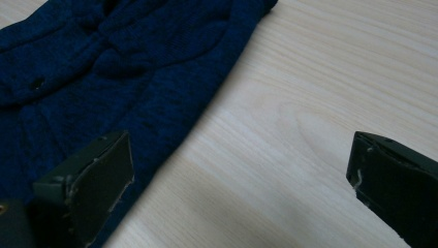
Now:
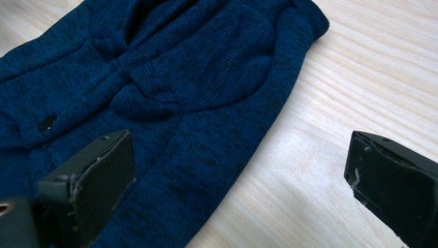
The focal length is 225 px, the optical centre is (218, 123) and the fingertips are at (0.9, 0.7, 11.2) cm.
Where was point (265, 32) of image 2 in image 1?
[222, 1]
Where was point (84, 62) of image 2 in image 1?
[68, 37]
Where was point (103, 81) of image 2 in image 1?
[86, 48]
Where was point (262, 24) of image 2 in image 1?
out of view
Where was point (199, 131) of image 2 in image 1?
[168, 80]
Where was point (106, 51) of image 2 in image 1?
[88, 24]
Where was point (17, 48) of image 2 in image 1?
[5, 28]
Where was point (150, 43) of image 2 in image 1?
[125, 12]
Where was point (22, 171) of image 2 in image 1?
[15, 121]
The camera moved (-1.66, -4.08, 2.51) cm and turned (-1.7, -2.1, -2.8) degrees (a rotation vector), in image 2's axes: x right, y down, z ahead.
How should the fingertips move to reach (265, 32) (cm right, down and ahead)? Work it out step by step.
In image 1: (222, 1)
Lens distortion: small
With the camera's turn undone = (222, 1) rotated by (1.7, 2.1, 2.8) degrees = (237, -7)
Shift in y = -7 - 32 = -39 px
Pixels from centre = -7 - 123 = -130 px
Depth = (focal length * move down - pixels from centre * move ahead) / shift = (225 * (-4.08) - (-130) * 2.51) / (-39) = (-918 - (-326.3)) / (-39) = -591.7 / (-39) = 15.2 cm
Right of the camera = (x - centre x) * depth / focal length = (265 - 218) * 15.2 / 225 = 3.2 cm
Down from the camera = (y - centre y) * depth / focal length = (32 - 123) * 15.2 / 225 = -6.1 cm
From the fingertips = (right, down, depth) - fingertips = (3.2, -6.1, 15.2) - (0.9, 0.7, 11.2) = (2.3, -6.8, 4.0) cm
Would closing now pinch that exact spot? no
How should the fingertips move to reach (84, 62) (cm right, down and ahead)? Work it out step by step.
In image 1: (68, 37)
Lens distortion: small
With the camera's turn undone = (68, 37) rotated by (1.7, 2.1, 2.8) degrees = (82, 24)
Shift in y = 24 - 62 = -38 px
Pixels from centre = 24 - 123 = -99 px
Depth = (focal length * move down - pixels from centre * move ahead) / shift = (225 * (-4.08) - (-99) * 2.51) / (-38) = (-918 - (-248.49)) / (-38) = -669.51 / (-38) = 17.6 cm
Right of the camera = (x - centre x) * depth / focal length = (84 - 218) * 17.6 / 225 = -10.5 cm
Down from the camera = (y - centre y) * depth / focal length = (62 - 123) * 17.6 / 225 = -4.8 cm
From the fingertips = (right, down, depth) - fingertips = (-10.5, -4.8, 17.6) - (0.9, 0.7, 11.2) = (-11.4, -5.5, 6.4) cm
Would closing now pinch that exact spot? no
